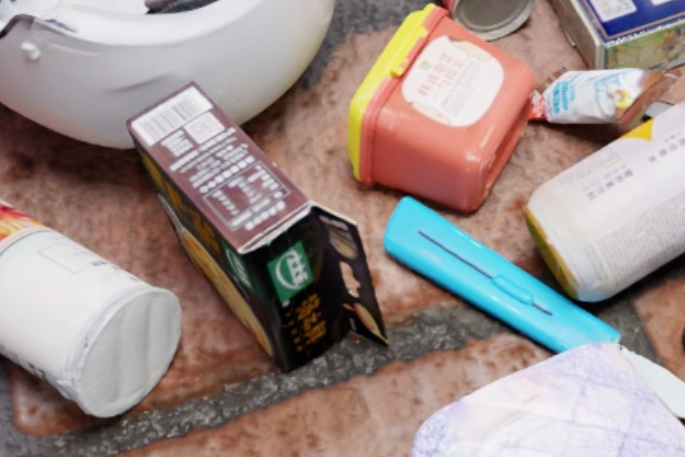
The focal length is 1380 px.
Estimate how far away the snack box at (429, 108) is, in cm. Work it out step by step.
Endpoints: (457, 22), (364, 184)
Physical size ≈ 10.2 cm
Apparent size = √((457 - 364)² + (184 - 22)²) = 187 px
Depth = focal length × physical size / apparent size = 1380 × 10.2 / 187 = 75.3 cm
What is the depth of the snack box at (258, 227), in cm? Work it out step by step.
Endpoints: (174, 92), (386, 344)
Physical size ≈ 16.4 cm
Apparent size = √((386 - 174)² + (344 - 92)²) = 329 px
Depth = focal length × physical size / apparent size = 1380 × 16.4 / 329 = 68.8 cm
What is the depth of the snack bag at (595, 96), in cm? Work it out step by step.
Endpoints: (531, 99), (657, 99)
Physical size ≈ 7.0 cm
Apparent size = 657 - 531 = 126 px
Depth = focal length × physical size / apparent size = 1380 × 7.0 / 126 = 76.7 cm
